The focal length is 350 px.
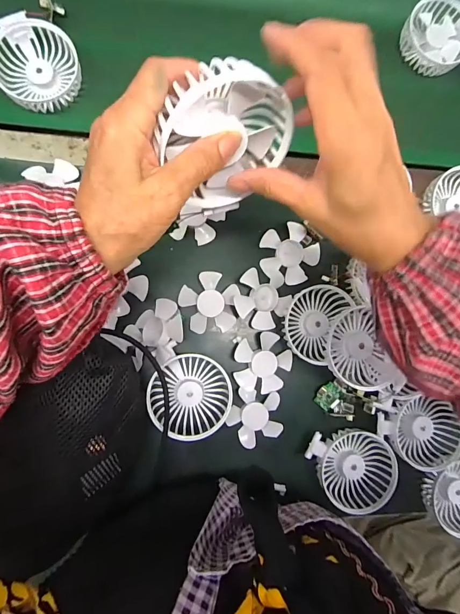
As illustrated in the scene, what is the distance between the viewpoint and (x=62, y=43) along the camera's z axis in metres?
0.387

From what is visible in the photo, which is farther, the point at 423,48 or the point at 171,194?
the point at 423,48

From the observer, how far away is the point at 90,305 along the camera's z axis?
201mm

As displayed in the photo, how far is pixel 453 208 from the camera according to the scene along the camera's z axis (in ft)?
1.441

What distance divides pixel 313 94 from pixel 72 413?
27.9 cm

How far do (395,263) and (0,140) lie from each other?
420 millimetres

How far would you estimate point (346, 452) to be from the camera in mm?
418

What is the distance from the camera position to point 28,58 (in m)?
0.391

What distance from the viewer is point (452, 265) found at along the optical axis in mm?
202

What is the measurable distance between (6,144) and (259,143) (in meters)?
0.304

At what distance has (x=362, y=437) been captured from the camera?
419 millimetres

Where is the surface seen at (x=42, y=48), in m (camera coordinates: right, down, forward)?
(-0.210, -0.290, 0.394)

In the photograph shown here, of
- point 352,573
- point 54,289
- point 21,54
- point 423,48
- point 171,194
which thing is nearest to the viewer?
point 54,289

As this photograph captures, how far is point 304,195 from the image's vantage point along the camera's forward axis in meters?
0.218

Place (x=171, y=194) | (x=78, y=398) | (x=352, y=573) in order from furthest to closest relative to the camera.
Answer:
(x=78, y=398) → (x=352, y=573) → (x=171, y=194)

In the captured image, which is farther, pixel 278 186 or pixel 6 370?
pixel 278 186

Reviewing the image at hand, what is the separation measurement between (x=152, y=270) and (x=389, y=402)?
1.028 feet

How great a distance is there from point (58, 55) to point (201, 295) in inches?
12.22

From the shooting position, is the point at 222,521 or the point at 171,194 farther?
the point at 222,521

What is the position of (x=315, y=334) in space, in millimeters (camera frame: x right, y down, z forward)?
(100, 32, 411)

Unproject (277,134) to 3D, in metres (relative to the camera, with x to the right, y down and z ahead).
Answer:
(0.033, -0.118, 0.241)

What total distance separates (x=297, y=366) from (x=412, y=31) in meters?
0.440

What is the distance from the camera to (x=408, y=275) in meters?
0.211
